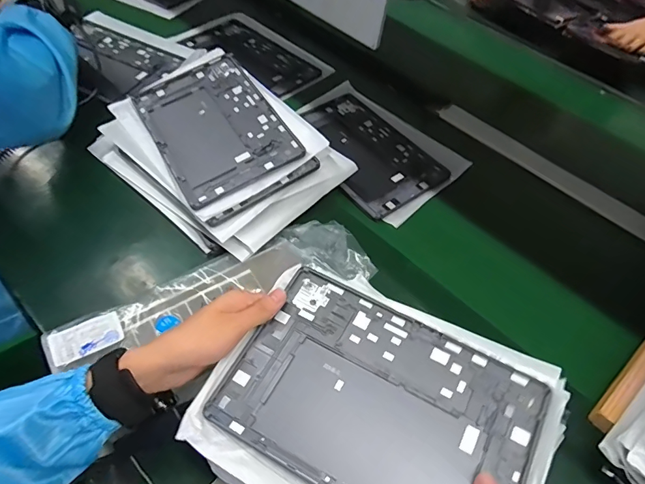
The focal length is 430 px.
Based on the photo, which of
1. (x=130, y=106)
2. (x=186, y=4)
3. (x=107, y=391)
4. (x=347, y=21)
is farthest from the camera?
(x=186, y=4)

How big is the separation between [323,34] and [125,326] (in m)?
0.640

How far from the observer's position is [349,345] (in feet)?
1.274

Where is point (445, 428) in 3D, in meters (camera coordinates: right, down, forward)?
(0.104, 0.159, 0.346)

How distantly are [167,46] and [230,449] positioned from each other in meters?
0.777

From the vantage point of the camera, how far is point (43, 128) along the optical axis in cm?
62.7

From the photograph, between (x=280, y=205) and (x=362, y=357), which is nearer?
(x=362, y=357)

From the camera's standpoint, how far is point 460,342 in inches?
15.23

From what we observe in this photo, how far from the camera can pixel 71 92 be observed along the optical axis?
0.634 metres

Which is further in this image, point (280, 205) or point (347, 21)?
point (347, 21)

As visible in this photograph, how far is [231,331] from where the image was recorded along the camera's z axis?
1.232ft

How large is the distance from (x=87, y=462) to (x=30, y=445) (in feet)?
0.182

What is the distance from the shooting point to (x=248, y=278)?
0.541m

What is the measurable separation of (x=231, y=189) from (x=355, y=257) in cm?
18.2

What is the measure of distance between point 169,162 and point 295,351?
1.129ft

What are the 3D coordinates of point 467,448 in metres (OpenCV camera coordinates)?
(0.120, 0.171, 0.336)

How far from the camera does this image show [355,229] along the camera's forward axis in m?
0.591

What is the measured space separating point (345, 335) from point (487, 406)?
5.41 inches

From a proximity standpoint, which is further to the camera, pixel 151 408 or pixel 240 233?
pixel 240 233

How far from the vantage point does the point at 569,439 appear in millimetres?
444

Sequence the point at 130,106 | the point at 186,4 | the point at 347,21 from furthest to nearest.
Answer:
the point at 186,4, the point at 347,21, the point at 130,106

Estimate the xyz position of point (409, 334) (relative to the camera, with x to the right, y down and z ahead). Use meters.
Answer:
(0.082, 0.089, 0.392)

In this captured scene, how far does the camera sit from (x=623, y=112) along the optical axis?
90.2 cm
